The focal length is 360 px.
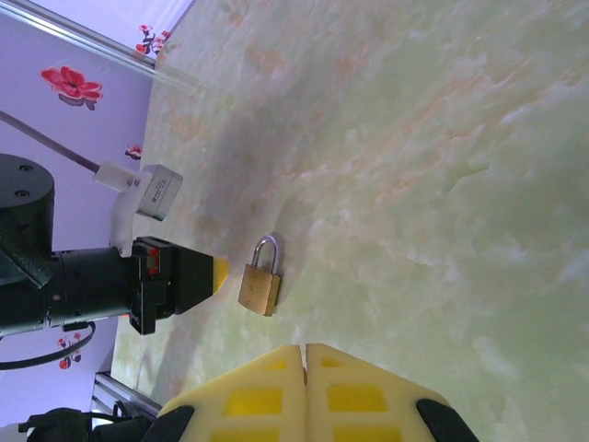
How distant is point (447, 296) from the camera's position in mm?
214

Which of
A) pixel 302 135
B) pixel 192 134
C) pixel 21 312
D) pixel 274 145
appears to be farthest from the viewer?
pixel 192 134

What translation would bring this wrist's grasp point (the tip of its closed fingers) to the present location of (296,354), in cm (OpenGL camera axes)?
(-0.2, 0.5, 0.9)

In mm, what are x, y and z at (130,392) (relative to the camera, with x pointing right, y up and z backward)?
(-265, -272, -565)

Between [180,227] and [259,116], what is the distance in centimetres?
21.8

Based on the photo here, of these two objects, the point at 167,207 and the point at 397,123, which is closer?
the point at 397,123

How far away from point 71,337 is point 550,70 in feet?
2.788

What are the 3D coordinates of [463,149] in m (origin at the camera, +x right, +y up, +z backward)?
(0.104, 0.045, -0.224)

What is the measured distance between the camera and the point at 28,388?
659mm

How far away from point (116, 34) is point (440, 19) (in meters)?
0.818

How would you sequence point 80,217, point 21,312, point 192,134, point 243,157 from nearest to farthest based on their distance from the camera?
point 21,312
point 243,157
point 192,134
point 80,217

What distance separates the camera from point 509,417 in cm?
17.9

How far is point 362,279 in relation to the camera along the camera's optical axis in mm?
265

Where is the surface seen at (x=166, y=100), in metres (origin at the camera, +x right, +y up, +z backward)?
(-0.260, 0.240, -0.708)

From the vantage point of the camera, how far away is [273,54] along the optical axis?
422 mm

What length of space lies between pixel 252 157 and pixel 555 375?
0.336m

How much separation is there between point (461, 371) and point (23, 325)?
278 mm

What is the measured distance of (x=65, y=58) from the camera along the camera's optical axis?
79.1 cm

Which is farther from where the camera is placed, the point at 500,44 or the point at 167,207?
the point at 167,207

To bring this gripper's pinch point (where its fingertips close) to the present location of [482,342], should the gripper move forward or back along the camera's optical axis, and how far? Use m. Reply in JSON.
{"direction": "forward", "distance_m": 0.102}

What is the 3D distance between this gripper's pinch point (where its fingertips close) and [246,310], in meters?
0.287

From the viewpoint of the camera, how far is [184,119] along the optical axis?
0.610 metres

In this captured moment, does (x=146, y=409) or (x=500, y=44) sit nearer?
(x=500, y=44)

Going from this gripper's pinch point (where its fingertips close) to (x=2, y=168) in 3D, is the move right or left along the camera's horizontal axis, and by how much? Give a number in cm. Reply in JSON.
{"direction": "left", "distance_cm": 18.4}

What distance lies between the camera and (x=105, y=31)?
0.809 meters

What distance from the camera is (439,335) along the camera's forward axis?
0.700 feet

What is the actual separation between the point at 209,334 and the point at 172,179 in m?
0.208
